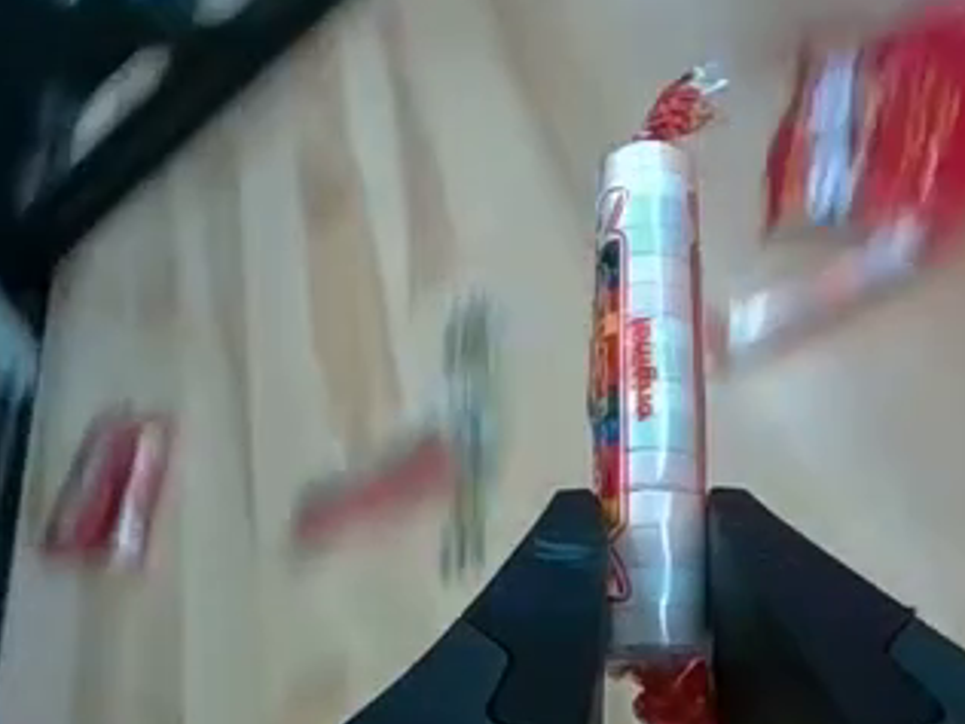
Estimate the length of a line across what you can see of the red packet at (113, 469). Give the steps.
True size ≈ 8.5 cm
Edges: (89, 564), (128, 414)
Size in pixels = √((128 - 89)² + (564 - 414)²) = 155 px
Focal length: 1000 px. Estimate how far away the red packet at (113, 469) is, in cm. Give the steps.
Distance = focal length · true size / size in pixels = 1000 · 8.5 / 155 = 54.8 cm
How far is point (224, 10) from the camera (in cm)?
62.0
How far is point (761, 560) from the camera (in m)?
0.087
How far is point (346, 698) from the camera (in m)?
0.348
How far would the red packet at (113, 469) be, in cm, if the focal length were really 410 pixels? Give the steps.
Distance = focal length · true size / size in pixels = 410 · 8.5 / 155 = 22.5 cm
